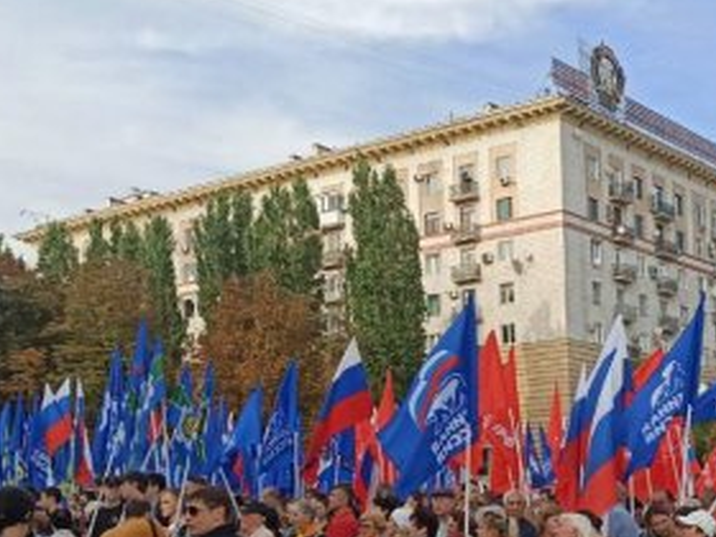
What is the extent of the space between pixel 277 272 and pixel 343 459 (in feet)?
129

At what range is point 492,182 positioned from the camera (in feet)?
222

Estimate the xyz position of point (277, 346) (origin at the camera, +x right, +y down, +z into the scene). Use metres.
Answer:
(-3.27, 3.26, 49.43)

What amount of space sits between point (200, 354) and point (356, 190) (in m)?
11.9

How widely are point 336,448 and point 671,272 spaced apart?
58831mm

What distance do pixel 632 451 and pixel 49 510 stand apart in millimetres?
7349

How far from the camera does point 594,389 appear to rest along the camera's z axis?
11.6 m

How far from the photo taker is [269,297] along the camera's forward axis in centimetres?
5130

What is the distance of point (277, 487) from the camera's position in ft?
52.7

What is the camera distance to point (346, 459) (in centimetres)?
1730

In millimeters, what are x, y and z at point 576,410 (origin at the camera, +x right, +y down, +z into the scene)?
(2237, 1448, 11882)

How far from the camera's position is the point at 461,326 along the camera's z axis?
11.3 m

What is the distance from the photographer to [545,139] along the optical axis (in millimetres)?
65780

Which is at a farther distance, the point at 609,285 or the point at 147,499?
the point at 609,285

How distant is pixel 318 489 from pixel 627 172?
55535 mm

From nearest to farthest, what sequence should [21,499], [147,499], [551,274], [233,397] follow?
[21,499]
[147,499]
[233,397]
[551,274]

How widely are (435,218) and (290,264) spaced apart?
16.2 m

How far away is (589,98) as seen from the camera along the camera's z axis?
68465 mm

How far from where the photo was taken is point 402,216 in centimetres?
5688

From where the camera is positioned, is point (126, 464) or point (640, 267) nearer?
point (126, 464)

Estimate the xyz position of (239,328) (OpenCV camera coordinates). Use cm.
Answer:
(-491, 258, 5060)

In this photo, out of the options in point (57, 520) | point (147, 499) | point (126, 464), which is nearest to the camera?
point (147, 499)

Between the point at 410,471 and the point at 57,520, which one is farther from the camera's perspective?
the point at 57,520
